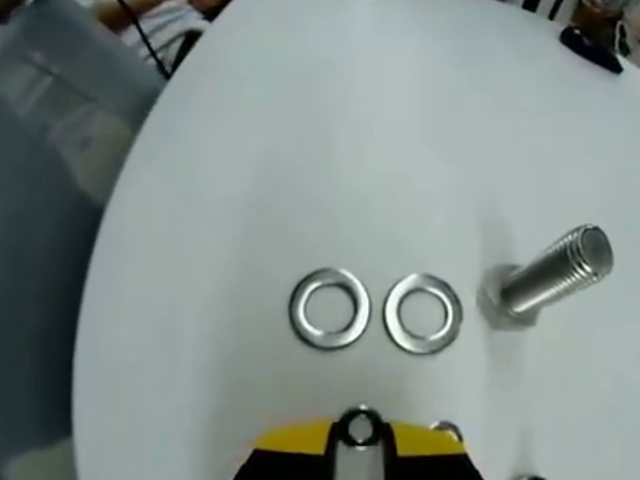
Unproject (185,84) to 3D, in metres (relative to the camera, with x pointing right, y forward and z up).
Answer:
(-0.110, 0.217, 0.129)

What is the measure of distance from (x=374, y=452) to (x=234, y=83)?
0.801 ft

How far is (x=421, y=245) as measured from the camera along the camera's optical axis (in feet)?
0.47

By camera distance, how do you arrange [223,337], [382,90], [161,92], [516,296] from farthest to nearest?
1. [161,92]
2. [382,90]
3. [223,337]
4. [516,296]

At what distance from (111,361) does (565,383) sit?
23.2 centimetres

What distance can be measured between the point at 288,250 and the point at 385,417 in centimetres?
8.6

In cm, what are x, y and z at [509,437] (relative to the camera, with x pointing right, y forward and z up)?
(8.3, 9.9, -8.5)

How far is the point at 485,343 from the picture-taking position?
0.393ft

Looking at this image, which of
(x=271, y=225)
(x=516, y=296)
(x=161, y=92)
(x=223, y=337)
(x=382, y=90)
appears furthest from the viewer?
(x=161, y=92)

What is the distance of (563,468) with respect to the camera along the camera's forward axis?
0.283ft

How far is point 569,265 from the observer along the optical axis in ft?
0.24

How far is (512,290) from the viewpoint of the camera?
0.11m

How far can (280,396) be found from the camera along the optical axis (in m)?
0.12

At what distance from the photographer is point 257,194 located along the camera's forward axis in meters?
0.16

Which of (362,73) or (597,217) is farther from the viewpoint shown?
(362,73)

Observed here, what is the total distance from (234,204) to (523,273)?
0.14 metres

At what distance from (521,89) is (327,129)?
0.17 m

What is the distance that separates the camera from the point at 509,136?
17.1cm

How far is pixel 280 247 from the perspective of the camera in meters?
0.15

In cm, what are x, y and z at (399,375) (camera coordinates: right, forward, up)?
(3.3, 11.8, -5.6)

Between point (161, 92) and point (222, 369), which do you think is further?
point (161, 92)

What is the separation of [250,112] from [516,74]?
218 millimetres

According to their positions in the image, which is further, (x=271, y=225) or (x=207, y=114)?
(x=207, y=114)
